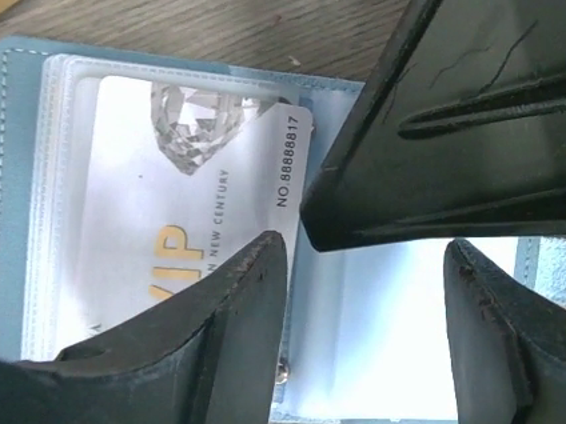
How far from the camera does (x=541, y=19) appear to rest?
0.306 ft

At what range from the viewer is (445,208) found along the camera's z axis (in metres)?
0.116

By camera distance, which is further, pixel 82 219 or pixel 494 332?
pixel 82 219

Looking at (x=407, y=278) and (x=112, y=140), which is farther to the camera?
(x=407, y=278)

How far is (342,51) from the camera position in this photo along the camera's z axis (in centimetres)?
16.8

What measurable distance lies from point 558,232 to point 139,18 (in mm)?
124

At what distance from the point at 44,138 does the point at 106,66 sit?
0.078 ft

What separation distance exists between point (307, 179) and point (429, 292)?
5.1 centimetres

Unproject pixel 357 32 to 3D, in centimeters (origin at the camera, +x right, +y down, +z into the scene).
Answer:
(2.2, -5.3, 16.8)

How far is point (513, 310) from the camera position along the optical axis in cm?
9.0

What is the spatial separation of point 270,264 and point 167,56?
2.82 inches

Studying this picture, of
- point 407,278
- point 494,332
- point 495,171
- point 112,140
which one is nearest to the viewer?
point 494,332

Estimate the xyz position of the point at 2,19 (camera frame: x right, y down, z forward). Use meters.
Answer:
(-0.073, -0.051, 0.162)

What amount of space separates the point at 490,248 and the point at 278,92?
0.080m

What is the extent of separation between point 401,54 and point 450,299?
0.056 metres

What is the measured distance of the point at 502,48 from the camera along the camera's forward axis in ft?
0.322

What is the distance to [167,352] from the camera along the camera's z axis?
79mm

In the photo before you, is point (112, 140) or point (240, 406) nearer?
point (240, 406)

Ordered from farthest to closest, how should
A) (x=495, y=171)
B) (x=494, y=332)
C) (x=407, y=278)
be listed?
(x=407, y=278) → (x=495, y=171) → (x=494, y=332)

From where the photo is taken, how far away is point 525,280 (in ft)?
0.586

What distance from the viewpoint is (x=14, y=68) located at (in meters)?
0.156

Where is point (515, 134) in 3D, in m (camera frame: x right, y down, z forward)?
(0.044, -0.015, 0.103)

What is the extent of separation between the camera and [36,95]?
15.7 cm
